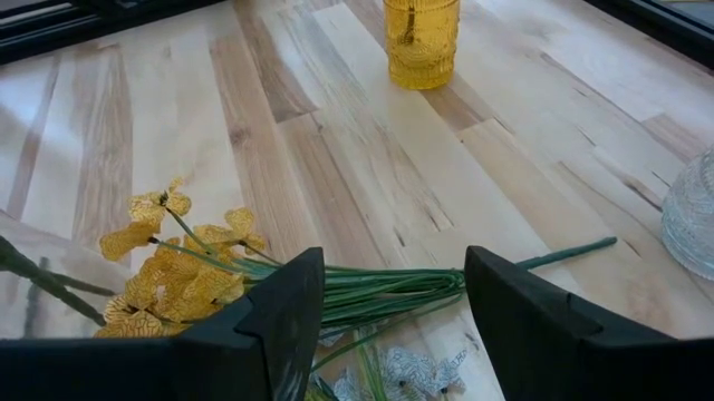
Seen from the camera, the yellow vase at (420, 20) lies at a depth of 11.4 in.
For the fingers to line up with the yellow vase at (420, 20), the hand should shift 1.5 in right.
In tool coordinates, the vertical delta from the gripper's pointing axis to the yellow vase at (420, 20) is 3.6 in up.
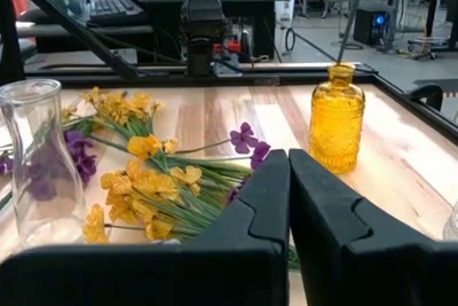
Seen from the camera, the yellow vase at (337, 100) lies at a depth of 17.6 in.
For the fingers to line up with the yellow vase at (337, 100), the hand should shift 3.7 in right.
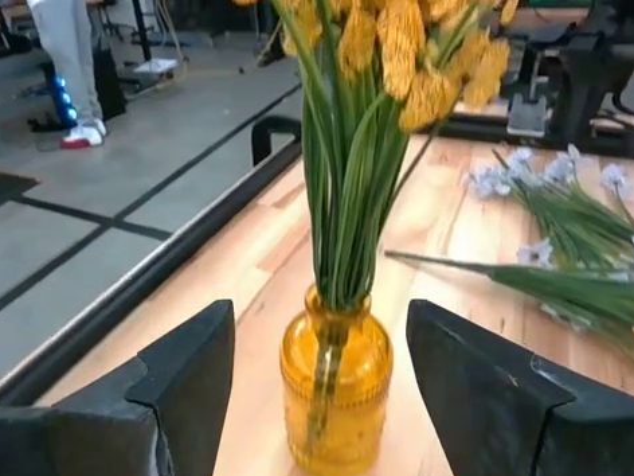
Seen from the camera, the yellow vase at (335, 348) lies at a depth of 9.0 in.
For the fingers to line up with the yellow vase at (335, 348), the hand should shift 0.7 in right.
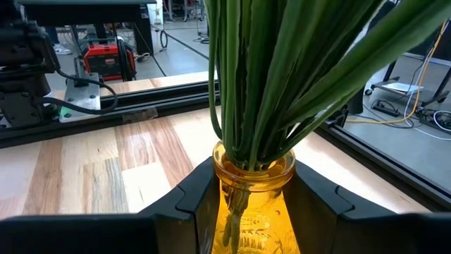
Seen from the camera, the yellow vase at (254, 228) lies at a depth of 3.8 in.
